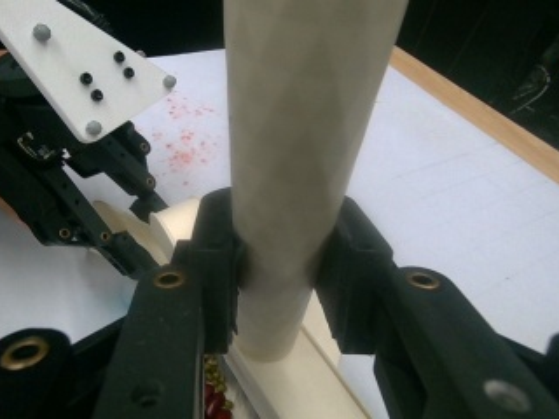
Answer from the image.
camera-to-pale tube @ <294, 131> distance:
62 mm
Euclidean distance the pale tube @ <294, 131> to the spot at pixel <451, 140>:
403 mm
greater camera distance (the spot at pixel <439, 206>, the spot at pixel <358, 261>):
The spot at pixel <439, 206>
